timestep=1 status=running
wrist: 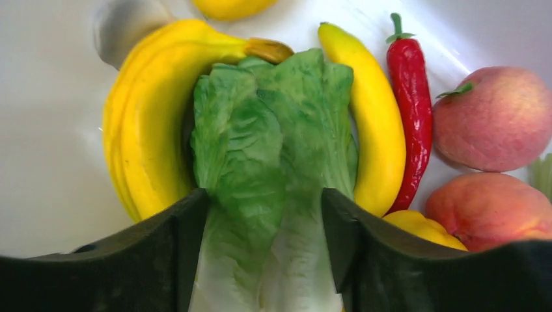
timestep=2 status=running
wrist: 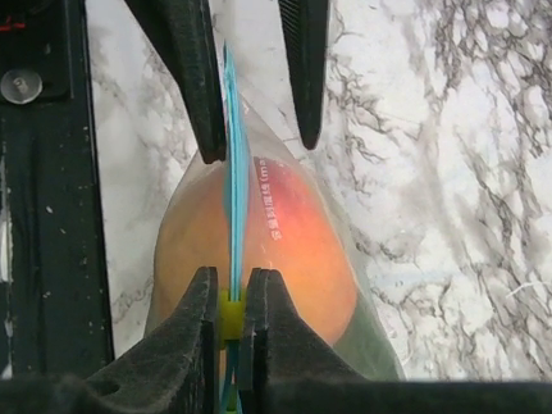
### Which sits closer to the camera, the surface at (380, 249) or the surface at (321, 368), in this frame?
The surface at (321, 368).

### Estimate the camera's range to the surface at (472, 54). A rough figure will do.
Maybe 49cm.

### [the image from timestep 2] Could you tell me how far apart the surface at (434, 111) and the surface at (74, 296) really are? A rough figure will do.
Best guess: 32cm.

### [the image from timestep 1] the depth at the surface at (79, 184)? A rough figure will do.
Estimated at 23cm.

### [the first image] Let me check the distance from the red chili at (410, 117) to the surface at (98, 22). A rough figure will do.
Approximately 21cm.

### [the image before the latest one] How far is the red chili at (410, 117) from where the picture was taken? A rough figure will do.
About 20cm from the camera.

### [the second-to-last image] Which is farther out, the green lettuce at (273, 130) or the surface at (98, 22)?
The more distant is the surface at (98, 22).

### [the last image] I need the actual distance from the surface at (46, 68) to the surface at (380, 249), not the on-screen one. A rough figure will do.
Best guess: 29cm.

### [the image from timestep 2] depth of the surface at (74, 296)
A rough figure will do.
Its depth is about 37cm.

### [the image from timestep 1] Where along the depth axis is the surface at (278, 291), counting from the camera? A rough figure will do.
Maybe 14cm.

